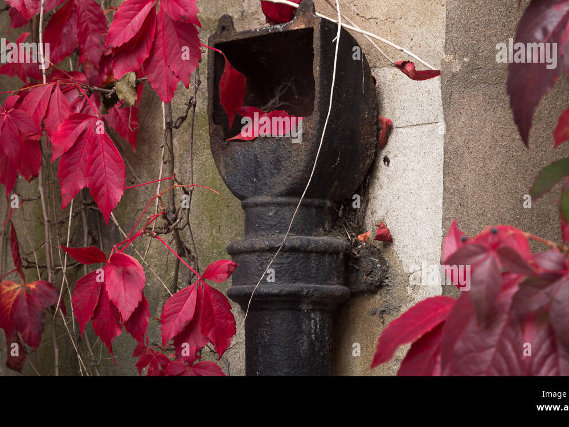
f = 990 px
camera range to the black metal pipe (m): 1.005
